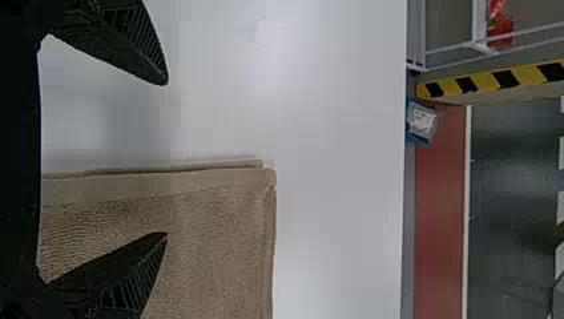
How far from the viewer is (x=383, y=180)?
37.0 cm

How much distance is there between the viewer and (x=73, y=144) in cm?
17.8

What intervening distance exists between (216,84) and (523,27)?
1834 mm

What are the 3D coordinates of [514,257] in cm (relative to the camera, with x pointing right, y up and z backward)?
(280.9, -120.0, -345.1)

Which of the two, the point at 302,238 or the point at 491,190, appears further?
the point at 491,190

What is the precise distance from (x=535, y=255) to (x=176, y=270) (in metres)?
5.429

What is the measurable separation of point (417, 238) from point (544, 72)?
1228mm

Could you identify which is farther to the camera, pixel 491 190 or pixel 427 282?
pixel 491 190

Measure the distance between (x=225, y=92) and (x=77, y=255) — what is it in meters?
0.152

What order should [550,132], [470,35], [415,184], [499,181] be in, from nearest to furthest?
[470,35]
[415,184]
[499,181]
[550,132]

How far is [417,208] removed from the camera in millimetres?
2026

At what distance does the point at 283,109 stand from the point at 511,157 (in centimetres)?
399.0

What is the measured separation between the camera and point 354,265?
0.344 metres

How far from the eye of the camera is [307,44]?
0.944 ft

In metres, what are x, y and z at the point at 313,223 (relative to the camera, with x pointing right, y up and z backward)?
(0.033, -0.069, -0.302)

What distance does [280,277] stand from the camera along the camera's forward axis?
278 millimetres

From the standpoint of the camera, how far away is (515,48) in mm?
1407

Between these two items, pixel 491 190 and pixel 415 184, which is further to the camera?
pixel 491 190

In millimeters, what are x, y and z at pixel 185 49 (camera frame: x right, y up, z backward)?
(-73, 82, -218)

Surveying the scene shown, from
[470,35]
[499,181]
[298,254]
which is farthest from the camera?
[499,181]

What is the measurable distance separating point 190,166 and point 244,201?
51mm

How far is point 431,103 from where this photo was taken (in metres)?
2.163

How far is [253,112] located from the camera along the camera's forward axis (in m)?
0.255
